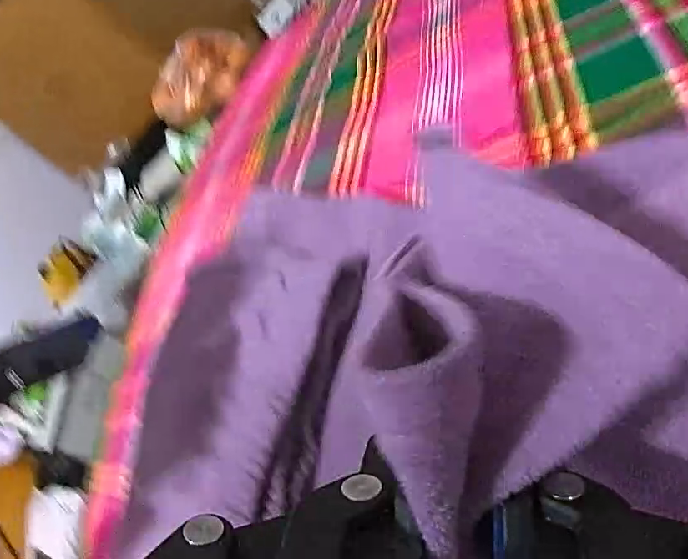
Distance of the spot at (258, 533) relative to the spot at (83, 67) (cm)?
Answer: 170.4 cm
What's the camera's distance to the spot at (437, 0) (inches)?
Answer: 13.9 in
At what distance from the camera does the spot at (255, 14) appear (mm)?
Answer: 1730 mm
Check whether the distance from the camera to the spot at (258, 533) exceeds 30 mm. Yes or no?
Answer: Yes
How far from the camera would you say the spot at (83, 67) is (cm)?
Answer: 138.6 cm
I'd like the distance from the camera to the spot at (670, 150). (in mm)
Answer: 132 mm
